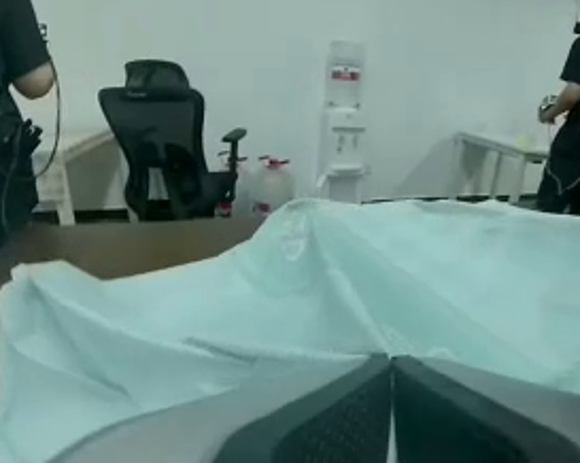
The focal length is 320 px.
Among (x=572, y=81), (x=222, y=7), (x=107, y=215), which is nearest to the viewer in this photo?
(x=572, y=81)

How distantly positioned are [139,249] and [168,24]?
203.6 cm

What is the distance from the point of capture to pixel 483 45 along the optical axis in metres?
2.068

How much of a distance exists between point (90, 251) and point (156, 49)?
1.987 meters

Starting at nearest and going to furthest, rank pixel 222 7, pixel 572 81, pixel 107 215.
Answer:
pixel 572 81 < pixel 222 7 < pixel 107 215

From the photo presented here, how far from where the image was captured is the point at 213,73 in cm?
204.6

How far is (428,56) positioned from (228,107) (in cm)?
154.4

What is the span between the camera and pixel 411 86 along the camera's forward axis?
7.151 feet

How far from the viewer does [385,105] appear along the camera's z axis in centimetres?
222.4

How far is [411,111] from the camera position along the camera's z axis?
2.264 metres

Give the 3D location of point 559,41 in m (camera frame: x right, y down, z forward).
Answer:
(2.525, -1.882, 2.061)

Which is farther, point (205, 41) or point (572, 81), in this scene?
point (205, 41)

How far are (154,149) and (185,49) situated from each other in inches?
36.95

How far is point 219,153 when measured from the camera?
2.251 meters

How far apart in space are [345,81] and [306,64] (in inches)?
12.05

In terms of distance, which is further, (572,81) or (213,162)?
(213,162)

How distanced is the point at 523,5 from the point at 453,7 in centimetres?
80.8

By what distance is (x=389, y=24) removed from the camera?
1.980 metres

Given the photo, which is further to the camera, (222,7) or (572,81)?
(222,7)

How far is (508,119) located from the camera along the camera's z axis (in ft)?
7.738

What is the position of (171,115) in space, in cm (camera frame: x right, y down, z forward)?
(-52.7, -48.1, 135.8)

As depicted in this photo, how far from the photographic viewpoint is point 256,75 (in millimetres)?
2077

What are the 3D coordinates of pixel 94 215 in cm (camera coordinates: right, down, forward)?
(-146.0, -9.4, 236.6)
